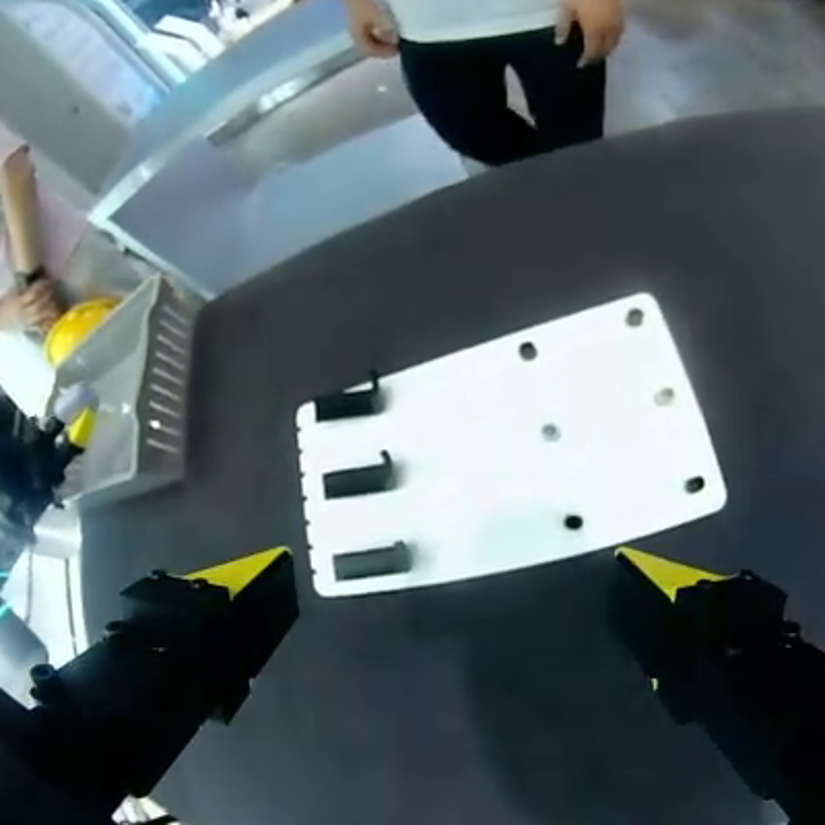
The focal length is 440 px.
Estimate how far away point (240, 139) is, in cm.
200.4
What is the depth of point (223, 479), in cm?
36.4
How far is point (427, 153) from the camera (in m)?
1.388
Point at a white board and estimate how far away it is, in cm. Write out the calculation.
Position in the image: (520, 440)
Edge pixels: (461, 350), (529, 567)
Span in pixels = √((529 - 461)² + (567 - 350)²) = 227 px
True span ≈ 15.9 cm
Distance = focal length · true span / span in pixels = 440 · 15.9 / 227 = 30.8 cm
